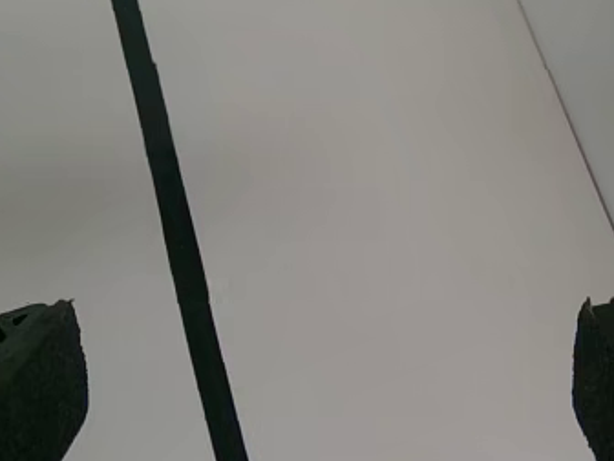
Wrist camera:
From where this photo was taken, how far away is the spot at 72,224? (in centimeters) roughly 47.2 centimeters
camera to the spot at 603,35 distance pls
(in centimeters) roughly 50.5 centimeters
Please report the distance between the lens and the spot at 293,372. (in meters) roughly 0.451 meters
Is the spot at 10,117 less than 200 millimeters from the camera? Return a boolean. false
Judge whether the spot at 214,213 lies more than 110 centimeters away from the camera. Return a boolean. false
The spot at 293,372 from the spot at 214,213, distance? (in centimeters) roughly 11.9 centimeters
